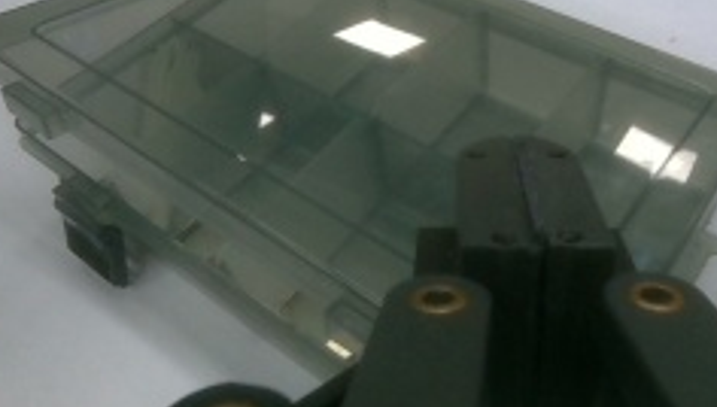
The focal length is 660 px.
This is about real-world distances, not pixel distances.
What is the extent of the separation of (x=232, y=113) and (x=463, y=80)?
0.078 m

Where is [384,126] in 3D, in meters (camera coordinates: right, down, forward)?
(0.009, -0.026, 0.217)

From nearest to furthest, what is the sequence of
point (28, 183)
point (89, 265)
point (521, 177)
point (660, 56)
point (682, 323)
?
point (682, 323) < point (521, 177) < point (660, 56) < point (89, 265) < point (28, 183)

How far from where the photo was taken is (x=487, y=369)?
0.204 feet

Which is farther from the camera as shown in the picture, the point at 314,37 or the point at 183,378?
the point at 314,37

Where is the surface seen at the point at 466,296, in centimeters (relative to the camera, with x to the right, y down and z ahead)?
(1.2, 1.0, 7.1)

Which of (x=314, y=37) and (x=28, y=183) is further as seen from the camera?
(x=28, y=183)

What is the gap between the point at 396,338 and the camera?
6.6 cm

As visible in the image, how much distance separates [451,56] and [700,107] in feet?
0.284

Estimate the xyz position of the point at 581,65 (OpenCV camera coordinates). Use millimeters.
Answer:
(75, -47, 213)

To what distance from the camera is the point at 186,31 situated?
0.816 feet

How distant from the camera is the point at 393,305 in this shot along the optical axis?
0.233 ft

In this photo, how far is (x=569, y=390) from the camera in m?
0.080

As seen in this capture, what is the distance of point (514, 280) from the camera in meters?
0.078

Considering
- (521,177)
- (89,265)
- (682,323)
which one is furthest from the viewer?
(89,265)

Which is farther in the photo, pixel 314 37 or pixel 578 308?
pixel 314 37

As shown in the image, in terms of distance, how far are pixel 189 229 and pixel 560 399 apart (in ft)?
0.450

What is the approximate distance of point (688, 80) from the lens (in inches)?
7.50

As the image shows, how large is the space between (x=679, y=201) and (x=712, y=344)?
121 millimetres

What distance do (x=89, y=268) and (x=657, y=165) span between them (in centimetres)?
18.9

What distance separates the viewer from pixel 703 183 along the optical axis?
17.0 centimetres

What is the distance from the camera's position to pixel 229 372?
21.1cm

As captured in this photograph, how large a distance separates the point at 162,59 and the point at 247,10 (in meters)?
0.037
